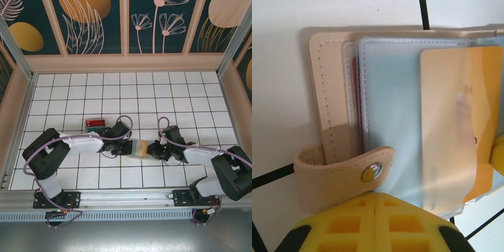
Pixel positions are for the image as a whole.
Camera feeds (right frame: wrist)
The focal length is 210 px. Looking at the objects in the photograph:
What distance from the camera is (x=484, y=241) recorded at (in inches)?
6.22

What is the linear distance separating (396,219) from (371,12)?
0.080 meters

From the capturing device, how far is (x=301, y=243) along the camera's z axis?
2.17 inches

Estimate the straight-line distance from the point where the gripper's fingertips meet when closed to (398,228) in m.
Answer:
0.024

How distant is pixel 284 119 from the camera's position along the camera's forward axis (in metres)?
0.076

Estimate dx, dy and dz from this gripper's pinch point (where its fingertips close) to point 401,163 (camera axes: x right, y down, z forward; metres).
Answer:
(0.012, -0.018, 0.000)

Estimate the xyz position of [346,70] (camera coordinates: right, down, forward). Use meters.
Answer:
(-0.012, -0.021, 0.077)

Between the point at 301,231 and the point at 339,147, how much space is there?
0.107 feet

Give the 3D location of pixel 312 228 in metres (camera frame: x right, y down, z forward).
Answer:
(-0.020, 0.031, 0.062)

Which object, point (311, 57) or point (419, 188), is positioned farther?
point (419, 188)

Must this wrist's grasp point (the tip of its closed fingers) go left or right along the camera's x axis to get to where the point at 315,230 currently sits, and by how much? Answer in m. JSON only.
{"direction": "left", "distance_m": 0.017}

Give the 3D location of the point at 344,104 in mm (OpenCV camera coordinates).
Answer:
(-13, -8, 80)

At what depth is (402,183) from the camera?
96mm

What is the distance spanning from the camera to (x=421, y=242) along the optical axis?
5.8 cm

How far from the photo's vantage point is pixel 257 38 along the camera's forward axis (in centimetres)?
6.8

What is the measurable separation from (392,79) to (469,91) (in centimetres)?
4.5

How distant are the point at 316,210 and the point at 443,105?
71 mm

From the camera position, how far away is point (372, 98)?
0.082m

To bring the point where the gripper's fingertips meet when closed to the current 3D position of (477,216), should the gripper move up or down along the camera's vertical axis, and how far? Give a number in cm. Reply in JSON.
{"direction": "down", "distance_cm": 2.9}

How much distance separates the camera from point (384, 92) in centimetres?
8.3

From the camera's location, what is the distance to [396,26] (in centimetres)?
9.1

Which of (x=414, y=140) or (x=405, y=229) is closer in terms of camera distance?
(x=405, y=229)

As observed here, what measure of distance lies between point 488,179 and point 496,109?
43 millimetres

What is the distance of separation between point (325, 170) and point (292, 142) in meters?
0.019
